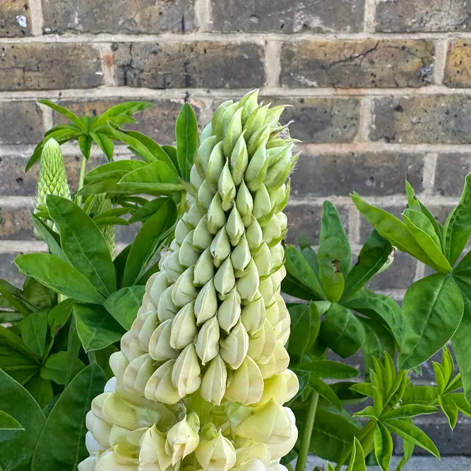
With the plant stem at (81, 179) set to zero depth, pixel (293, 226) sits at 27.5 centimetres.
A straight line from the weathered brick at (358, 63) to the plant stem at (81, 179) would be 41.5 centimetres long.
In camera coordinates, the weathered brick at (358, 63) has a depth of 96.8 centimetres.
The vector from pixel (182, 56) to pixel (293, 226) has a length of 27.4 centimetres.
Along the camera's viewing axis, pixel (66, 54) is 96.7 centimetres out.
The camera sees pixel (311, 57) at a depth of 96.5 centimetres.
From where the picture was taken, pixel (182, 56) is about 96.8 centimetres away.
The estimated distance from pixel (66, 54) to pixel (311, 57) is 31.9 centimetres.
